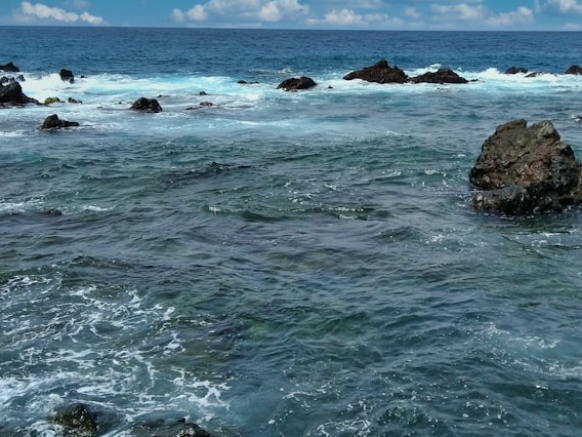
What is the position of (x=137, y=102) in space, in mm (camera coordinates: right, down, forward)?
(-11531, -8868, 56525)

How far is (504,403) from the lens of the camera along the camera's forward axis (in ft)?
46.6

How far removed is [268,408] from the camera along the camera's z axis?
47.8ft

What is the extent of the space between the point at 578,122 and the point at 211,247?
108ft

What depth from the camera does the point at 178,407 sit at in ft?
48.2

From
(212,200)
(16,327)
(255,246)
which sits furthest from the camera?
(212,200)

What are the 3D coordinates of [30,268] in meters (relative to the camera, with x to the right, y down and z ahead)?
(-7.54, 1.41, 22.37)

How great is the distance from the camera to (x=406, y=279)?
810 inches

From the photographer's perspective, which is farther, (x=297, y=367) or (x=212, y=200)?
(x=212, y=200)

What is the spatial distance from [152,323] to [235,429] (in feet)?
17.5

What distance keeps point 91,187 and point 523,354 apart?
70.1ft

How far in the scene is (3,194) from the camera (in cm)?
3083

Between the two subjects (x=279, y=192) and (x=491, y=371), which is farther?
(x=279, y=192)

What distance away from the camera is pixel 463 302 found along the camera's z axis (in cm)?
1894

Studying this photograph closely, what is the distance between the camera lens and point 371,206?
91.2 feet

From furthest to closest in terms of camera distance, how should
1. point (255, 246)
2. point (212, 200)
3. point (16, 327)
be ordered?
point (212, 200) → point (255, 246) → point (16, 327)

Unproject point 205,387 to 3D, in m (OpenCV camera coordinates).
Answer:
(-1.71, 3.42, 15.46)

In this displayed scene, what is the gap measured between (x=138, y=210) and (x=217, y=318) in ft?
35.5

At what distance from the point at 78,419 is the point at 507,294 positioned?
35.9 feet

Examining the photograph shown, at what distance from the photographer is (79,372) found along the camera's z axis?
16.3 meters

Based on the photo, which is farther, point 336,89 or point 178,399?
point 336,89

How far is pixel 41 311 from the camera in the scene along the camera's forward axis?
63.8 feet

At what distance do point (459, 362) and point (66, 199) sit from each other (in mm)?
19296
